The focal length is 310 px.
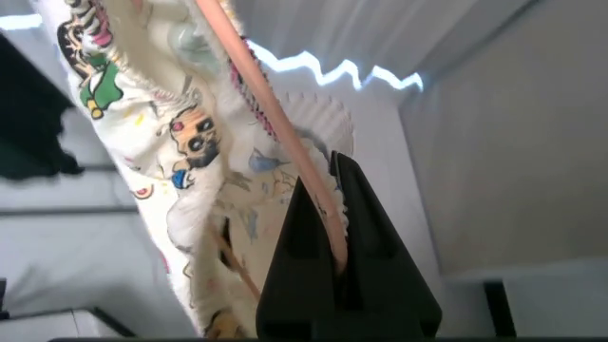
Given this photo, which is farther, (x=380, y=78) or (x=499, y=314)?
(x=380, y=78)

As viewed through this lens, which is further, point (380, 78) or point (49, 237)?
point (380, 78)

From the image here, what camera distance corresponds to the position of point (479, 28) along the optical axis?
1183mm

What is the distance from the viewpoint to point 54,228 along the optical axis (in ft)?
2.968

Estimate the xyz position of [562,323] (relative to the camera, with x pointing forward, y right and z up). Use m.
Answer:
(0.929, 0.800, -0.469)

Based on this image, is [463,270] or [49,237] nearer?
[49,237]

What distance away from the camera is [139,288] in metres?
0.920

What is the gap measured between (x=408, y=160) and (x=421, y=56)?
1.591ft

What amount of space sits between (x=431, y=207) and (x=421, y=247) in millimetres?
176

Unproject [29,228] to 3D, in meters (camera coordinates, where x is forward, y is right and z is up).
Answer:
(0.886, -0.801, -0.169)

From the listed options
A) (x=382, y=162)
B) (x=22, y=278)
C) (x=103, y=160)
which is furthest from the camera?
(x=382, y=162)

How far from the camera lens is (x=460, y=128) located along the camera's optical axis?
120.6 cm

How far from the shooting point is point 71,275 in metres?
0.881

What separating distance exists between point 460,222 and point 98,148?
133.0cm

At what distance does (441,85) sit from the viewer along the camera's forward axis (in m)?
1.311

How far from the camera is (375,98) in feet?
4.757

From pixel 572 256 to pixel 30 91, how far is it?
1.321 m

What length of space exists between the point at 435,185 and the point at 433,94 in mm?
403

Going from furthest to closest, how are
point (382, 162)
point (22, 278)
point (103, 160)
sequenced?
point (382, 162) > point (103, 160) > point (22, 278)

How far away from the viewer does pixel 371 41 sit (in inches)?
51.98

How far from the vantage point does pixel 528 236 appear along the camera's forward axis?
950 millimetres

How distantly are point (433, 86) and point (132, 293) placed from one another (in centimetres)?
138.9

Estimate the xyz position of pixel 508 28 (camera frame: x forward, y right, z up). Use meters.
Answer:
(1.054, 0.718, 0.495)
